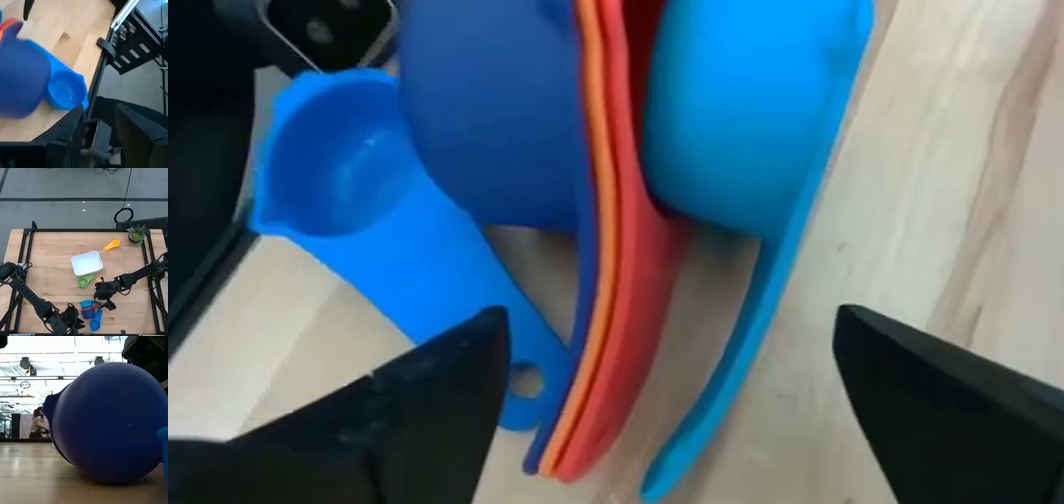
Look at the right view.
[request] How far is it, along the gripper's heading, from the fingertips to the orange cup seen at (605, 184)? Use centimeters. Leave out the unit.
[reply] 1.5
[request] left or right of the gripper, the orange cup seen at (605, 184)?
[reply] left
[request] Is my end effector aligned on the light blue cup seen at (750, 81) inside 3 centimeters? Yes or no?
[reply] no
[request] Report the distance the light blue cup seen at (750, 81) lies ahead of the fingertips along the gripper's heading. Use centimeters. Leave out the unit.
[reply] 1.9
